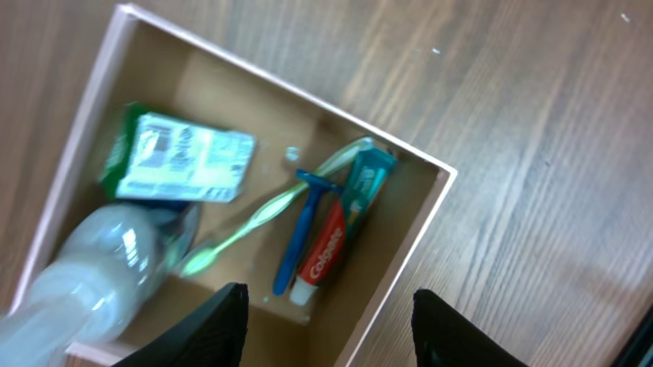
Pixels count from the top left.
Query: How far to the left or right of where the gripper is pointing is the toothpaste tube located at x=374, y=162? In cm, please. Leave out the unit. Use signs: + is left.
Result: -3.8
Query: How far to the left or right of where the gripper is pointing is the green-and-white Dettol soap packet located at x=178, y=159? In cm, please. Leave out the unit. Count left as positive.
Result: 9.3
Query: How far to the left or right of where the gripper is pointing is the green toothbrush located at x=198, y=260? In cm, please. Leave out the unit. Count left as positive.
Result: 10.3
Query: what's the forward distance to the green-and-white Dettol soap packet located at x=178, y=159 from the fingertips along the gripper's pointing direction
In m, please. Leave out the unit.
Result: 0.121
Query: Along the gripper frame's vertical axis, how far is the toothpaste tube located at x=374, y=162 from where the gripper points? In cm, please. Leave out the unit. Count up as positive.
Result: -3.0
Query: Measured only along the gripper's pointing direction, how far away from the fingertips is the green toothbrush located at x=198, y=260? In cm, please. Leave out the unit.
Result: 14.0
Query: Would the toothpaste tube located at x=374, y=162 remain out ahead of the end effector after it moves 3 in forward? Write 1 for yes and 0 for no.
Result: 1
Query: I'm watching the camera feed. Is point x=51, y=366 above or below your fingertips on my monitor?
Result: below
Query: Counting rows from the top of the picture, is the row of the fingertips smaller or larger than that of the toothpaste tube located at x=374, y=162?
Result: larger
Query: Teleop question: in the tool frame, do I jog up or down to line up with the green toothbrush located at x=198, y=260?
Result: down
